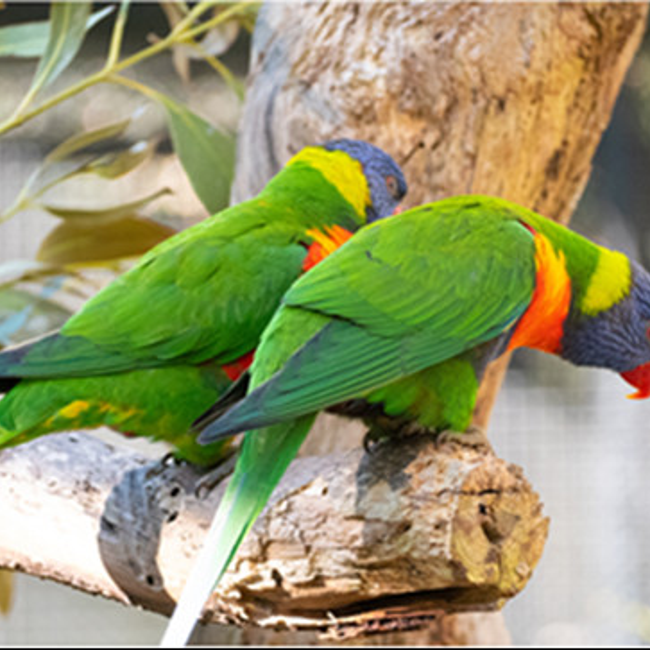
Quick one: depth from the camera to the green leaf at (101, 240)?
Approximately 60.7 centimetres
